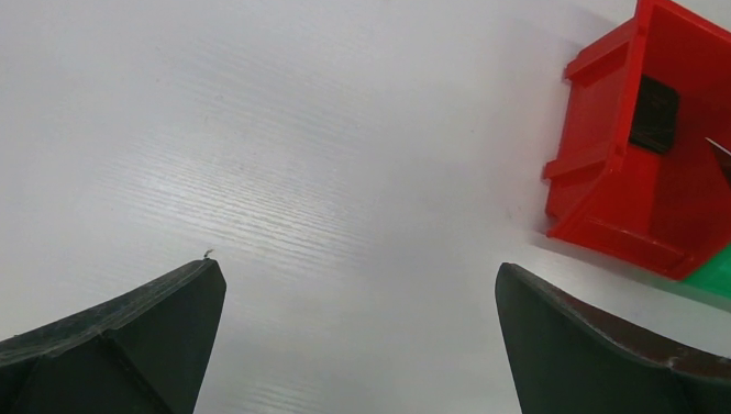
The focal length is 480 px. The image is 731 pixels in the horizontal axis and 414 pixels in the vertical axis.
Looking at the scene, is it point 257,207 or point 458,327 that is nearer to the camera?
point 257,207

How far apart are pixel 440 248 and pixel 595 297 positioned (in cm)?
13.9

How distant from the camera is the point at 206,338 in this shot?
5.34 inches

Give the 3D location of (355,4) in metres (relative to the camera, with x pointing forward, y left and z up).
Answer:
(0.356, 0.007, 0.150)

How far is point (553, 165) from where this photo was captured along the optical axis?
14.41 inches

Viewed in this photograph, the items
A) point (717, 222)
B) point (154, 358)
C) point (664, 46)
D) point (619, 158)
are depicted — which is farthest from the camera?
point (664, 46)

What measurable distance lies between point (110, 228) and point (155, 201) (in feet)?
0.101

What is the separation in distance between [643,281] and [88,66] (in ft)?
1.446

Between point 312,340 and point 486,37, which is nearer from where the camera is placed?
point 312,340

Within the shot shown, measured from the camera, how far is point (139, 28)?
0.313m

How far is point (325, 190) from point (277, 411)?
5.81 inches

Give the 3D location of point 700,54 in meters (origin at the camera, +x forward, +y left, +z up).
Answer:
(0.360, -0.256, 0.117)

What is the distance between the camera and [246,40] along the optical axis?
0.330 m

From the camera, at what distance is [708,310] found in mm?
402

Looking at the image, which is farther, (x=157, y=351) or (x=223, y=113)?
(x=223, y=113)

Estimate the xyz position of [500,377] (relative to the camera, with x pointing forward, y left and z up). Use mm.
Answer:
(344, -99, -125)

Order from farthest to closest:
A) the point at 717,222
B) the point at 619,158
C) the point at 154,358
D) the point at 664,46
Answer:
the point at 664,46 > the point at 717,222 > the point at 619,158 > the point at 154,358

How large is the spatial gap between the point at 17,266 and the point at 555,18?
431 mm

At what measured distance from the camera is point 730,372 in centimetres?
6.3

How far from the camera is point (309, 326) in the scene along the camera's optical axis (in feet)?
1.031

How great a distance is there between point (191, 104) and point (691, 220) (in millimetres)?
374

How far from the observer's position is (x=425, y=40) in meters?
0.367

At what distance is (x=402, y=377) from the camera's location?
1.068 feet
